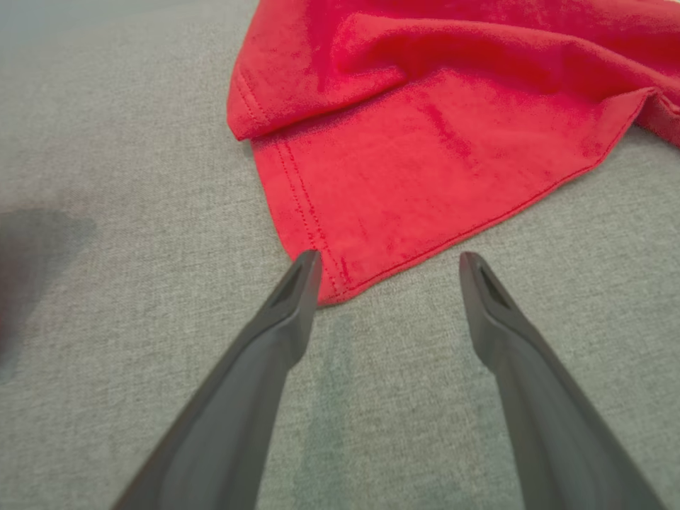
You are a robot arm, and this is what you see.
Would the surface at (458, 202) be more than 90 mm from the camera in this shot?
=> yep
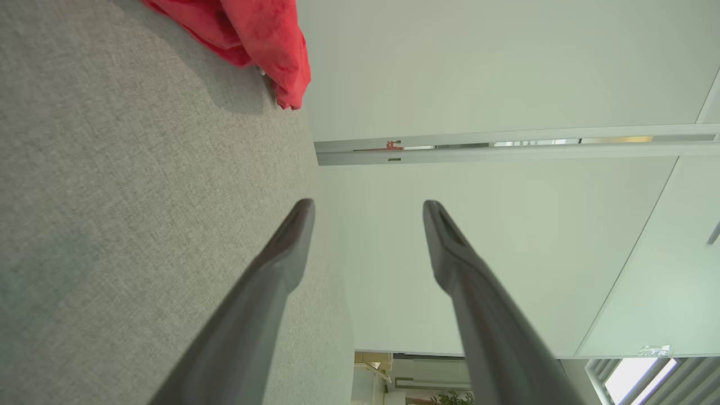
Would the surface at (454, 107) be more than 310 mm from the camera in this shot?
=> yep
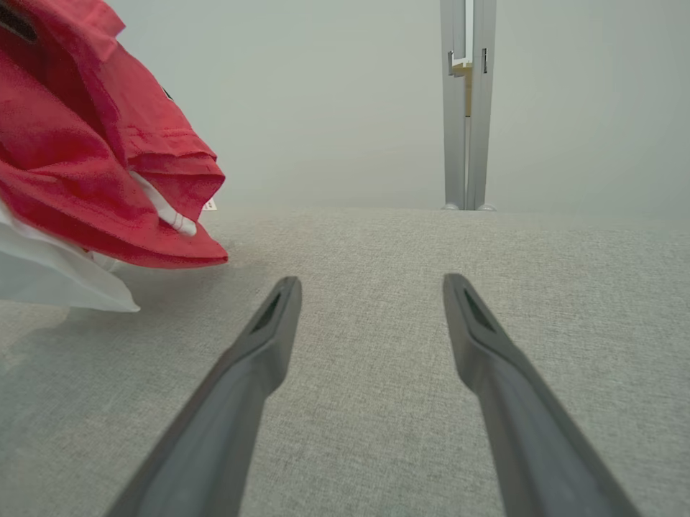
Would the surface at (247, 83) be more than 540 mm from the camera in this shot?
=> yep
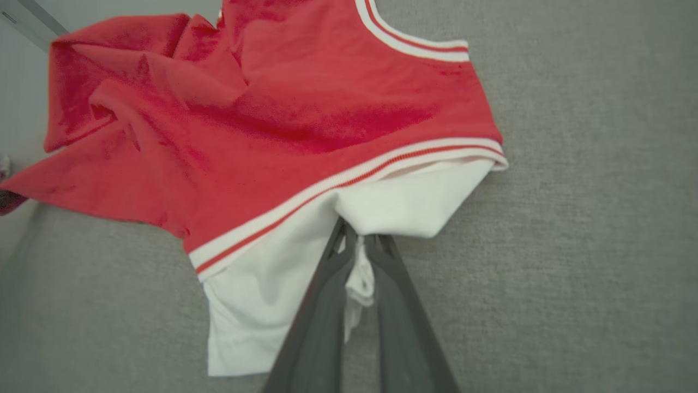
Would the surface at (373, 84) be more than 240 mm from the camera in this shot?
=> nope
